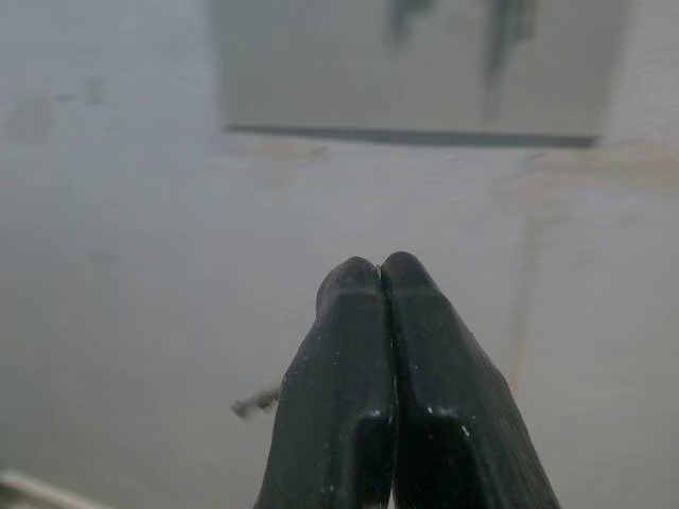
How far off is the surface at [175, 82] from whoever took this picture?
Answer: 0.362 meters from the camera.
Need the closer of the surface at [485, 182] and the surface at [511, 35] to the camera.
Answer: The surface at [511, 35].
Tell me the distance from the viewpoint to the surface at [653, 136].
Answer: Estimated at 0.272 meters.
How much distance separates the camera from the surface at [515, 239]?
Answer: 0.329 meters.
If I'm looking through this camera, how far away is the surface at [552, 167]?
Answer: 0.298 meters, roughly.
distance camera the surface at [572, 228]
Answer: I'd say 0.312 meters.
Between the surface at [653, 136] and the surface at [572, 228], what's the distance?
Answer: Just about 0.075 meters.
